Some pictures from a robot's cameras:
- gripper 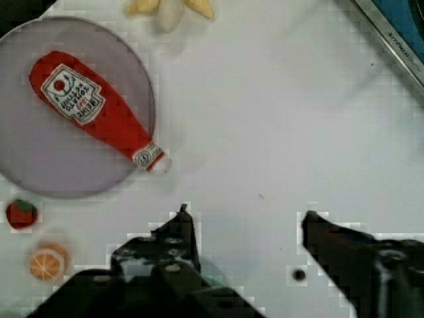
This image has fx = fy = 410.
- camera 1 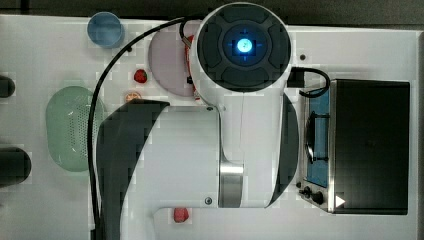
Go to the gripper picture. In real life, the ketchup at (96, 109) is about 22.1 centimeters long.
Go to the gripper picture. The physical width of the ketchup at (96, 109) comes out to 6.2 centimeters.
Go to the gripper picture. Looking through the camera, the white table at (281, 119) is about 58.2 centimeters away.
